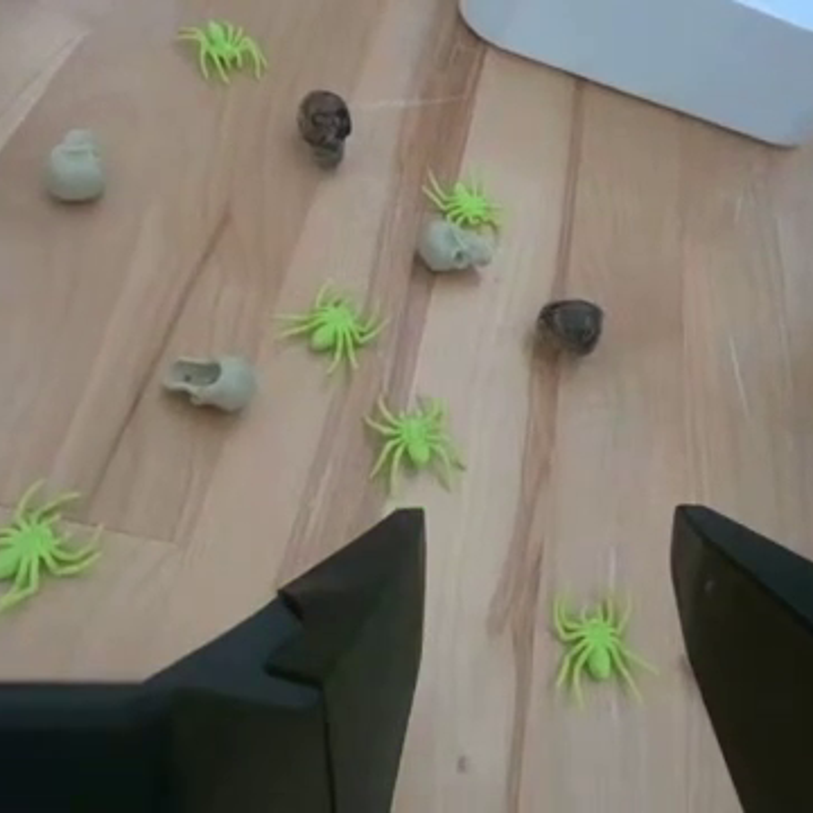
### A tool is carried from the lime-green spider trinket at (599, 656) straight over to the green spider at (28, 549). Does it head left or right in the picture?
left

### Suppose a check flags an error unless the green spider at (28, 549) sits right of the gripper from the camera's view. Would the check pass?
no

### To move the lime-green spider trinket at (599, 656) to the centre of the picture, should it be slid left or right?
left

